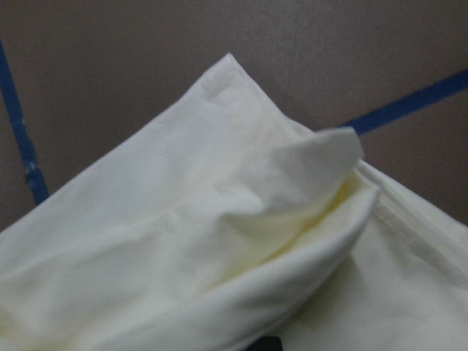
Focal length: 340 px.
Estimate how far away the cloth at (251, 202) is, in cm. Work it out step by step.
Real size ≈ 21.7 cm
Endpoints: (43, 202), (425, 202)
Size in the image = 425 - 43 = 382 px
Depth = focal length × real size / size in the image = 340 × 21.7 / 382 = 19.3 cm
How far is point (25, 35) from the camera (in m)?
0.231
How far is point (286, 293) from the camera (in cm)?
17.0
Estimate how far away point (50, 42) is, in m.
0.228
